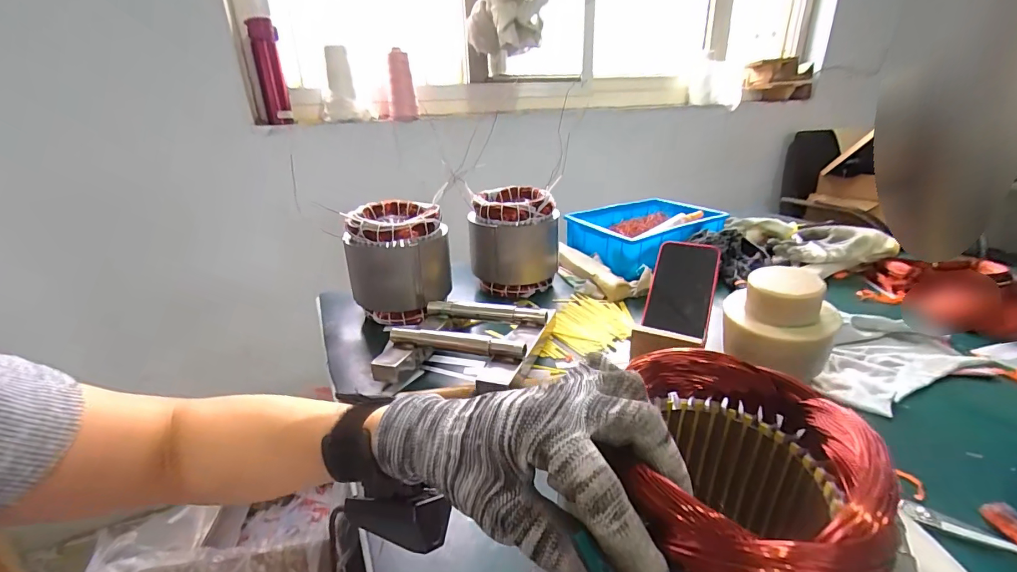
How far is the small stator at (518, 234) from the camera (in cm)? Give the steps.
Edge pixels: (513, 185), (512, 297)
Physical span ~ 20.0 cm
Apparent span = sqrt((513 - 512)**2 + (297 - 185)**2) = 112 px
Focal length ~ 430 px
Depth = focal length * physical span / apparent span = 430 * 20.0 / 112 = 76.8 cm
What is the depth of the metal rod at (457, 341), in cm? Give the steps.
Edge pixels: (390, 333), (527, 350)
Physical span ~ 16.9 cm
Apparent span = sqrt((527 - 390)**2 + (350 - 333)**2) = 138 px
Depth = focal length * physical span / apparent span = 430 * 16.9 / 138 = 52.7 cm
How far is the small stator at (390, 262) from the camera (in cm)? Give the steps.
Edge pixels: (396, 199), (396, 325)
Physical span ~ 20.0 cm
Apparent span = 325 - 199 = 126 px
Depth = focal length * physical span / apparent span = 430 * 20.0 / 126 = 68.3 cm
